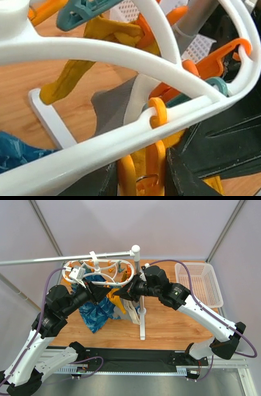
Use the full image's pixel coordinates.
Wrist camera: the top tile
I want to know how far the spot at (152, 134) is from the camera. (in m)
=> The spot at (152, 134) sits about 0.114 m away.
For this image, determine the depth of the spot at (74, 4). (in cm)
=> 19.3 cm from the camera.
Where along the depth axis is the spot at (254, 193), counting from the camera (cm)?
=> 68.8 cm, roughly.
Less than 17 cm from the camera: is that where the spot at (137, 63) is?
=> Yes.
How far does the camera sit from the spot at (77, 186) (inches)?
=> Maybe 3.8 in.
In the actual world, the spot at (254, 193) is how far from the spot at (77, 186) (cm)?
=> It comes to 69.5 cm.
